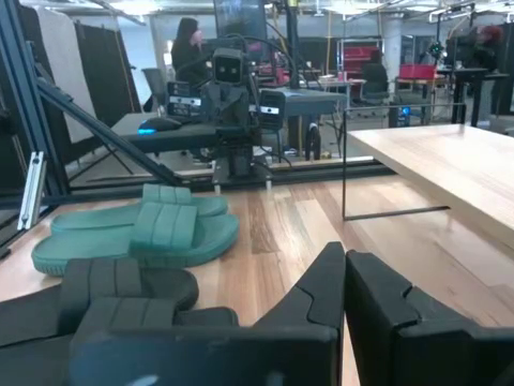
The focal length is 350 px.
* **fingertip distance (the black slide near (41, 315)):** 35.6 centimetres.
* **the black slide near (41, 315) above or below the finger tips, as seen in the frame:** Below.
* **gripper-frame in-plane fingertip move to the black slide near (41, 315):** Left: 26.5 centimetres, down: 16.6 centimetres.
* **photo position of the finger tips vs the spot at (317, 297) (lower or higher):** Higher.
